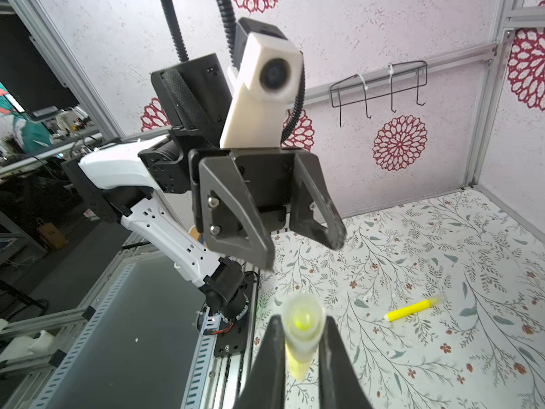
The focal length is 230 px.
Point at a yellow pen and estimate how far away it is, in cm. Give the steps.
Pixel: (421, 305)
Edges: (384, 319), (445, 296)
Span in the image = √((445 − 384)² + (319 − 296)²) = 65 px
Real span ≈ 14.2 cm
Distance from the camera = focal length × real span ÷ span in the image = 230 × 14.2 ÷ 65 = 50.2 cm
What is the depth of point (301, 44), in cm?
55.7
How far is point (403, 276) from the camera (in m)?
0.549
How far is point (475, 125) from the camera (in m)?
0.693
